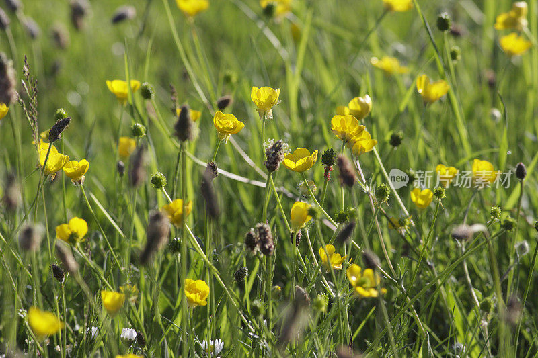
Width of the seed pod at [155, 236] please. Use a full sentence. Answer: For the seed pod at [155, 236], the width is 0.4 in.
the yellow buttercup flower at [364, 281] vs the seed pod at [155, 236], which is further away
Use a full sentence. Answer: Of the two, the yellow buttercup flower at [364, 281] and the seed pod at [155, 236], the farther is the yellow buttercup flower.
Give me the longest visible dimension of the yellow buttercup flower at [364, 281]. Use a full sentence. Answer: Measured along its longest side, the yellow buttercup flower at [364, 281] is about 1.0 in.
